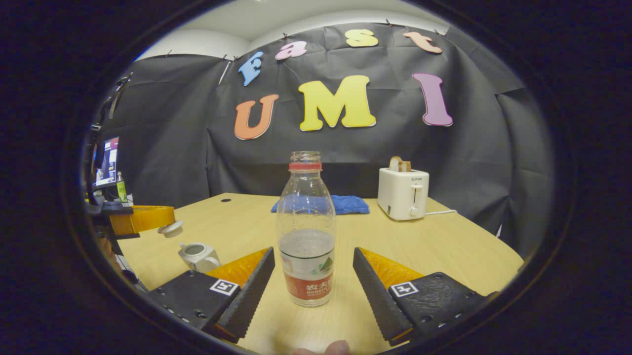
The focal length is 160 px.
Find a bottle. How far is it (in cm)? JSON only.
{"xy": [306, 212], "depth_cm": 14.0}
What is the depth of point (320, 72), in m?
0.683
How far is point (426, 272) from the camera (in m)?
0.193
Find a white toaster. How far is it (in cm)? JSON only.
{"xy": [402, 188], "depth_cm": 42.0}
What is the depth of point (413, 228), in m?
0.383
